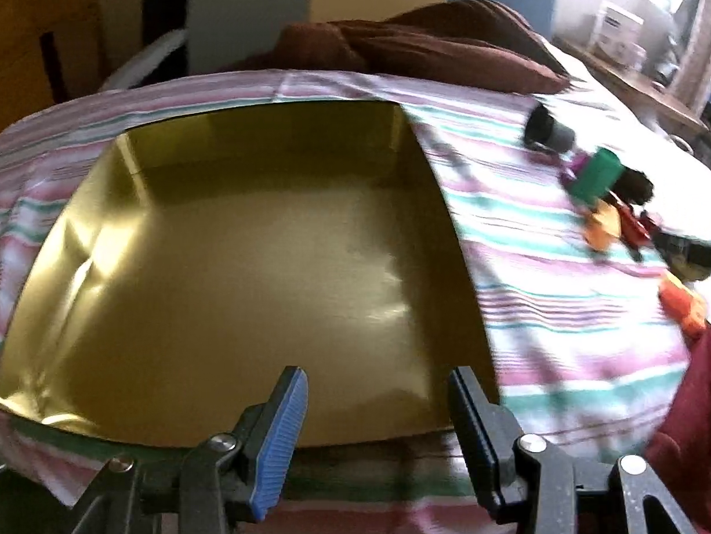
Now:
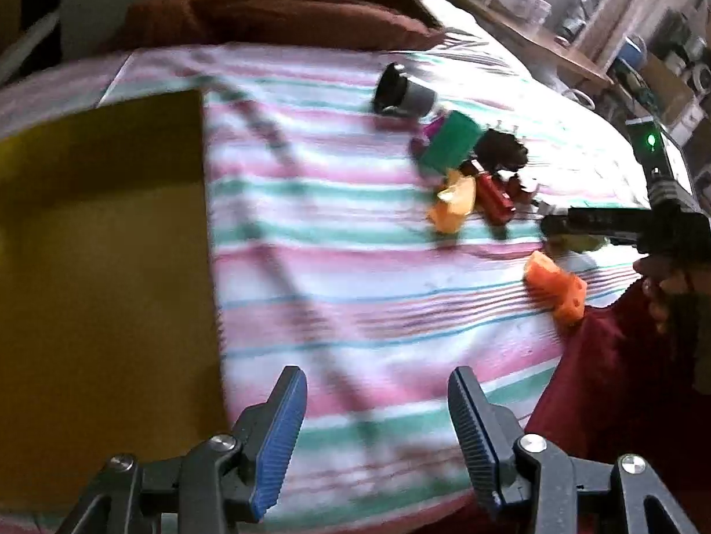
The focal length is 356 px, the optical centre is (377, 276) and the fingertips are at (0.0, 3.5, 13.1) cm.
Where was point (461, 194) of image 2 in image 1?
[609, 219]
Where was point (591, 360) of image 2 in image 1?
[710, 367]
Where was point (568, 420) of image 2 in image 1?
[695, 415]
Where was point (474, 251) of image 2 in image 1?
[620, 268]
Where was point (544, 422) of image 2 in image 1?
[680, 410]
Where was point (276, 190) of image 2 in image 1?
[465, 200]
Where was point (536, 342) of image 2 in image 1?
[670, 346]
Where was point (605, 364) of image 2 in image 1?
out of view
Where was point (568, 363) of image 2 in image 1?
[693, 366]
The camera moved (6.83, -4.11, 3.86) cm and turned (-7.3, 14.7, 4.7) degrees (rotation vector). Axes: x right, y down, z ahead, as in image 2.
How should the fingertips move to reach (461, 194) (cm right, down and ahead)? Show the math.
Same point in image 1: (609, 219)
Lens distortion: too large to triangulate
Estimated depth ≈ 28.3 cm
Right of the camera ≈ 6.9 cm
Down from the camera ≈ -6.8 cm
Offset = (right, down, depth) − fingertips = (6.9, -6.8, 28.3) − (0.0, 3.5, 13.1) = (6.9, -10.3, 15.2) cm
Would the fingertips close on that exact spot? no
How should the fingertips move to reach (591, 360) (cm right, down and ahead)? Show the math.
Same point in image 1: (710, 367)
Lens distortion: too large to triangulate
Estimated depth ≈ 23.4 cm
Right of the camera ≈ 16.6 cm
Down from the camera ≈ 6.5 cm
Offset = (right, down, depth) − fingertips = (16.6, 6.5, 23.4) − (0.0, 3.5, 13.1) = (16.6, 3.0, 10.3) cm
Would the fingertips close on that exact spot? no
